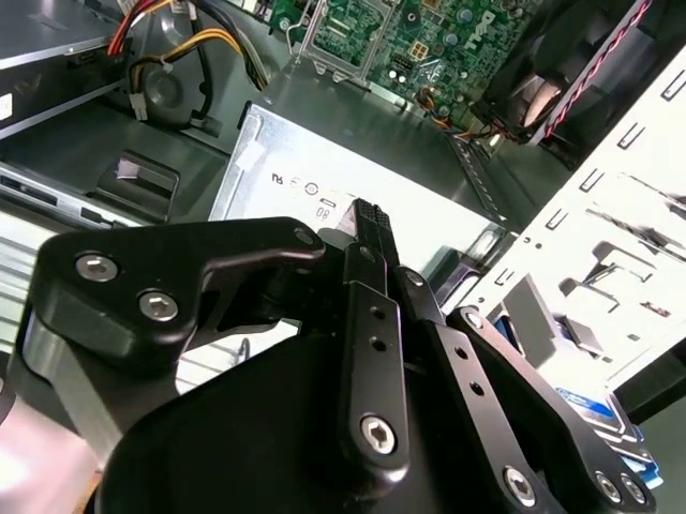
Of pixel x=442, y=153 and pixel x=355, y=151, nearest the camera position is pixel x=355, y=151.
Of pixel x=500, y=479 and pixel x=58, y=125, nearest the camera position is pixel x=500, y=479.
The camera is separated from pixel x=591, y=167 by 18.0 centimeters.
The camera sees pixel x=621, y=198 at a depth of 36.5 centimeters.
